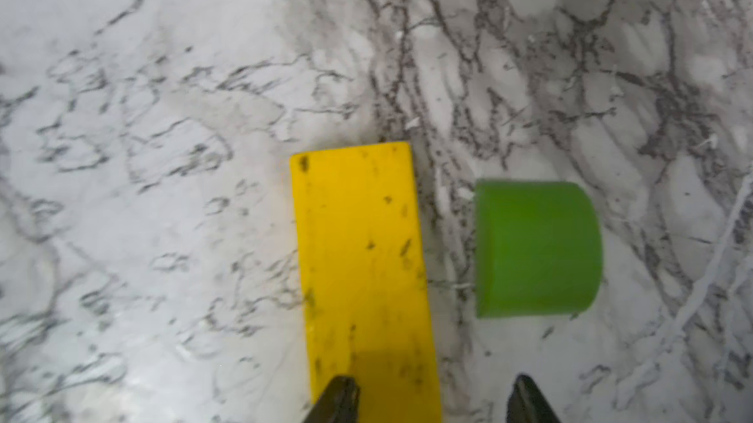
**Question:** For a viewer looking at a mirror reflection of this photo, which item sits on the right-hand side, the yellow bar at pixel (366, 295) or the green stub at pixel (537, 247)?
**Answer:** the yellow bar

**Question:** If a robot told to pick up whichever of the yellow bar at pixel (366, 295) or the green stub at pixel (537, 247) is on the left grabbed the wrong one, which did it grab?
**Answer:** the green stub

